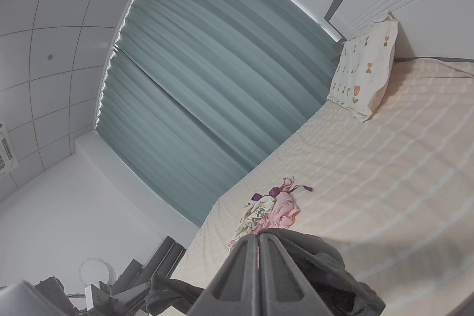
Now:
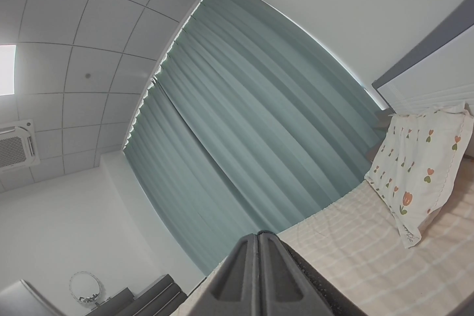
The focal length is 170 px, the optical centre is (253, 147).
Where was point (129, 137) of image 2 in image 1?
[99, 114]
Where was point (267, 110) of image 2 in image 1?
[233, 55]
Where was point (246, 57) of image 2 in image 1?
[207, 8]
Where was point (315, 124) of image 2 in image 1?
[279, 61]
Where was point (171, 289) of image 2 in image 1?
[174, 249]
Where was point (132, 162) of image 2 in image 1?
[107, 138]
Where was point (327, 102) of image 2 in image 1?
[287, 40]
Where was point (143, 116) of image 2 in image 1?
[109, 88]
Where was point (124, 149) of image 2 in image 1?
[96, 128]
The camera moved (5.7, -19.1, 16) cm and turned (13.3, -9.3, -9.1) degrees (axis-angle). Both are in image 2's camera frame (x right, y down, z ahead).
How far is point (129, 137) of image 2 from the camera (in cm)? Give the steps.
Same point in image 1: (99, 114)
Lens distortion: too large to triangulate
Depth by eye ≈ 269.2 cm
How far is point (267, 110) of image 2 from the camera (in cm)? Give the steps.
Same point in image 1: (233, 55)
Lens distortion: too large to triangulate
Depth by eye ≈ 156.3 cm
